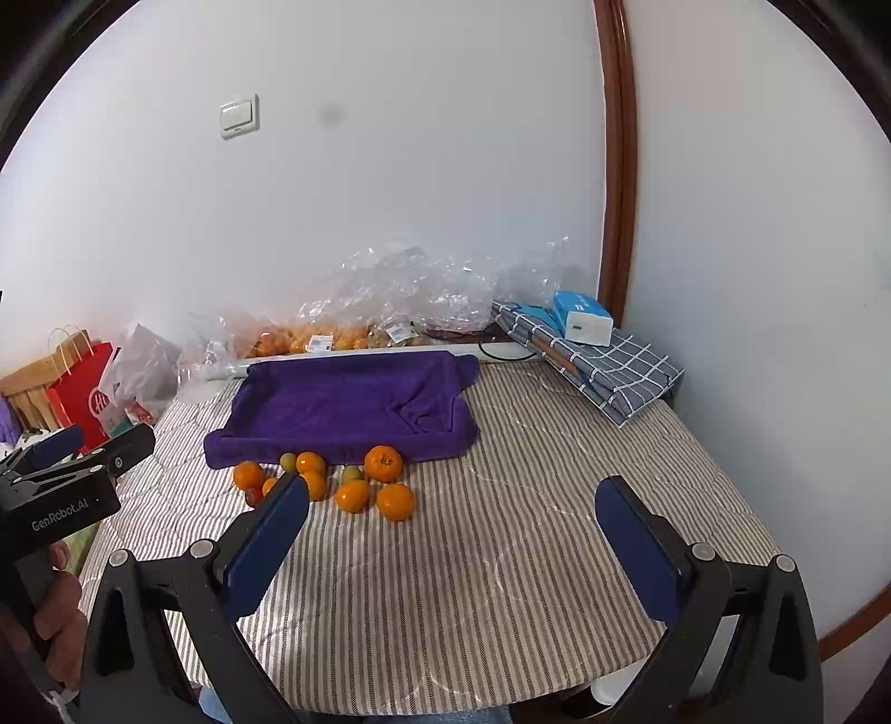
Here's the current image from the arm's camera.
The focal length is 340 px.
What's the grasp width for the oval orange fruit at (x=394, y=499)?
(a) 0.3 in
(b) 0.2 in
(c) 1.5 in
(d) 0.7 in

(c)

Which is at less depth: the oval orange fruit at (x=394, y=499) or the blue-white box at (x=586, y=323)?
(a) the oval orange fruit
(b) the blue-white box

(a)

